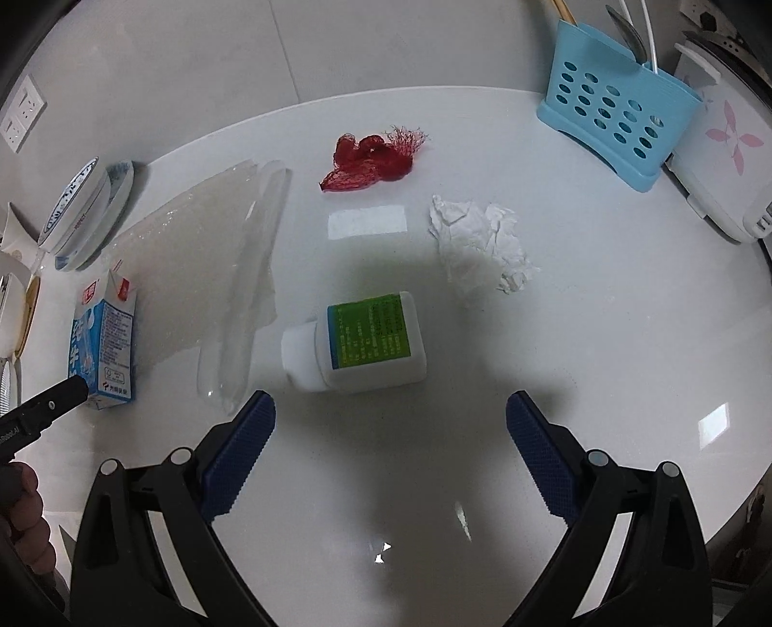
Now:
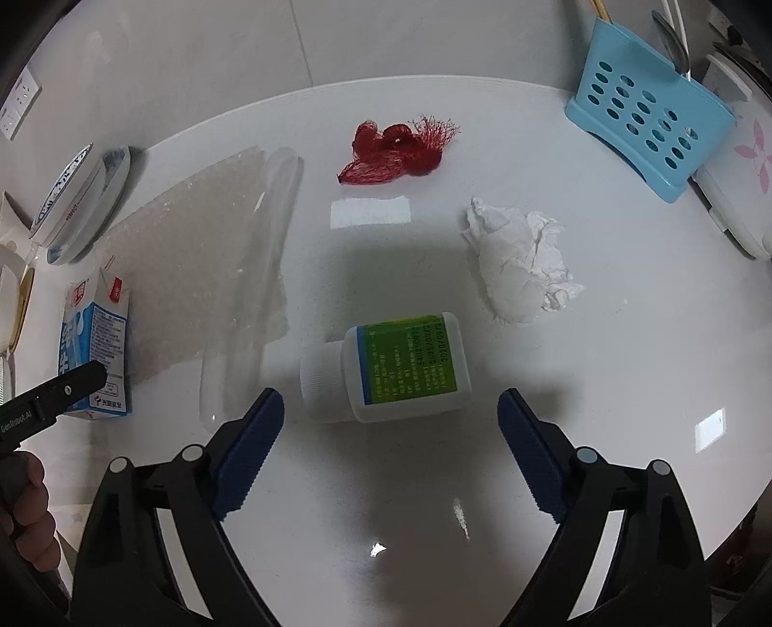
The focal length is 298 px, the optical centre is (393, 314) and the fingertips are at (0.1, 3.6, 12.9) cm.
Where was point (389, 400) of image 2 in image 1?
[353, 365]
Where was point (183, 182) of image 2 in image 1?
[184, 193]
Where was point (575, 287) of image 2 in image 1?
[532, 269]
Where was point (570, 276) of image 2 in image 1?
[527, 260]
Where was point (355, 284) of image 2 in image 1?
[334, 276]
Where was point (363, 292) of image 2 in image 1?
[340, 283]
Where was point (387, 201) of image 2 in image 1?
[364, 204]
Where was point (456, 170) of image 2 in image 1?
[427, 174]
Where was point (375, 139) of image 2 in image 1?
[352, 149]
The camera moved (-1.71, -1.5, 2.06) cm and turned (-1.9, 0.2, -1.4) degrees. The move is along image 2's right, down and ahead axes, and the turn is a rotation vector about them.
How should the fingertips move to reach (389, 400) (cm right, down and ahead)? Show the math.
Same point in image 1: (353, 365)
Lens distortion: small
Corrected for the turn = (353, 365) rotated by (1.9, -0.2, 1.4) degrees = (351, 354)
Shift in y = 354 − 400 = -46 px
Pixels from centre = 354 − 314 = 40 px
Depth = (focal length × move down − pixels from centre × move ahead) ÷ shift = (298 × (-1.5) − 40 × 2.06) ÷ (-46) = (-447 − 82.4) ÷ (-46) = -529.4 ÷ (-46) = 11.5 cm
Right of the camera = (x − centre x) × depth ÷ focal length = (389 − 393) × 11.5 ÷ 298 = -0.2 cm
Down from the camera = (y − centre y) × depth ÷ focal length = (400 − 314) × 11.5 ÷ 298 = 3.3 cm
From the fingertips = (right, down, depth) − fingertips = (-0.2, 3.3, 11.5) − (0.1, 3.6, 12.9) = (-0.3, -0.3, -1.4) cm
Between the fingers? yes
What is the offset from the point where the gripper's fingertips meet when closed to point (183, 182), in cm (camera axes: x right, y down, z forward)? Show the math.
Same point in image 1: (184, 193)
Lens distortion: too large to triangulate
Depth ≈ 20.9 cm
Right of the camera ≈ -19.9 cm
Down from the camera ≈ -12.5 cm
From the fingertips = (right, down, depth) − fingertips = (-19.9, -12.5, 20.9) − (0.1, 3.6, 12.9) = (-20.0, -16.1, 8.0) cm
Between the fingers? no
